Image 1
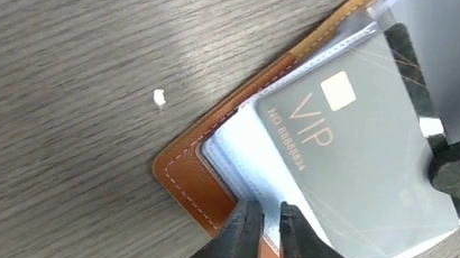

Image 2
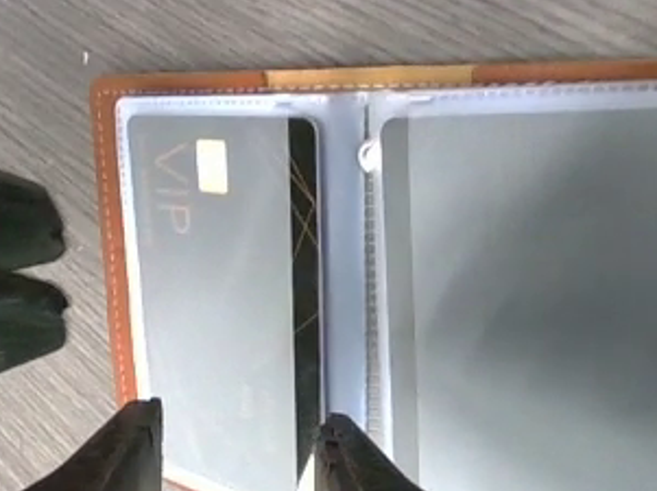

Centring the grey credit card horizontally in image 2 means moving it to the right.
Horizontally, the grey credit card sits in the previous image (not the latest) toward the right.
